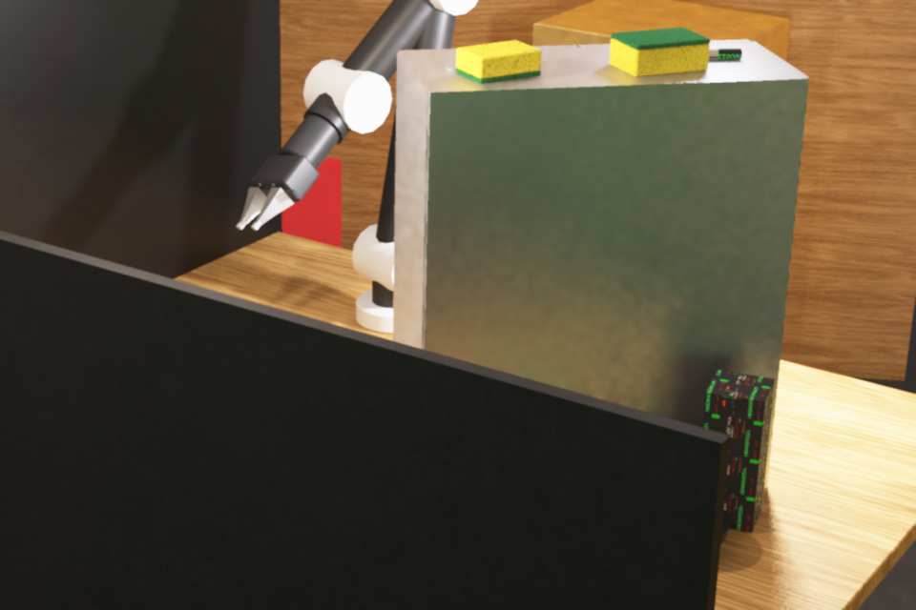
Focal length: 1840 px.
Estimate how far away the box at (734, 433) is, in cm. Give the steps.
Physical span: about 18.1 cm
Opposite edges: (727, 512), (741, 373)
Span in pixels = sqrt((741 - 727)^2 + (512 - 373)^2) = 140 px
Depth = focal length * physical span / span in pixels = 1840 * 18.1 / 140 = 237.9 cm
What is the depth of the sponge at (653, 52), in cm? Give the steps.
Physical span: about 12.3 cm
Opposite edges: (610, 56), (709, 47)
Span in pixels = sqrt((709 - 610)^2 + (56 - 47)^2) = 99 px
Depth = focal length * physical span / span in pixels = 1840 * 12.3 / 99 = 228.6 cm
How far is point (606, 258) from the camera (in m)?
2.322
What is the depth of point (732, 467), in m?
2.366
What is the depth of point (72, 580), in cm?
227.7
